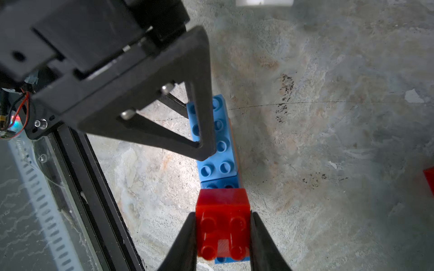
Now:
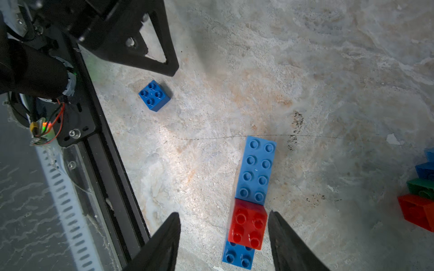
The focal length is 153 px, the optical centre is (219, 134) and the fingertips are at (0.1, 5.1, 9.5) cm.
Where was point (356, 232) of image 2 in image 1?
[368, 218]
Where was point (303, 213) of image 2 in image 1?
[300, 197]
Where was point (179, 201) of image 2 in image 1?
[155, 190]
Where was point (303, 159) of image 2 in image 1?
[296, 131]
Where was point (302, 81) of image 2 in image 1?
[289, 36]
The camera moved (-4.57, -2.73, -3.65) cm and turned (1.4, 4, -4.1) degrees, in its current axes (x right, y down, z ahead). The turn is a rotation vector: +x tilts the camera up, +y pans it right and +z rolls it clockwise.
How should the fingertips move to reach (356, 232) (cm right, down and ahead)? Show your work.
Match in image 1: (368, 218)
Lens distortion: small, but non-square pixels can throw off triangulation
Estimated depth ≈ 22.4 cm
Right of the camera ≈ 20.0 cm
Down from the camera ≈ 13.6 cm
Offset = (right, down, depth) − fingertips = (20.0, 13.6, 22.4) − (0.1, 5.1, 9.5) = (19.9, 8.5, 12.9) cm
Between the fingers? no
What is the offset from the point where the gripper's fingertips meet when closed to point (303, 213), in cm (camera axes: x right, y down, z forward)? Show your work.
Match in image 1: (300, 197)
Lens distortion: small
Corrected for the turn = (300, 197) rotated by (-1.4, -4, 4.1) degrees = (283, 204)
Shift in x = 283 − 303 = -20 px
Pixels from centre = 283 − 219 = 64 px
Depth = (focal length × move right − pixels from centre × move ahead) / shift = (153 × (-4.57) − 64 × (-3.65)) / (-20) = (-699.21 − (-233.6)) / (-20) = -465.61 / (-20) = 23.3 cm
Right of the camera ≈ 12.8 cm
Down from the camera ≈ 11.3 cm
Offset = (right, down, depth) − fingertips = (12.8, 11.3, 23.3) − (0.1, 5.1, 9.5) = (12.7, 6.2, 13.8) cm
Between the fingers? no
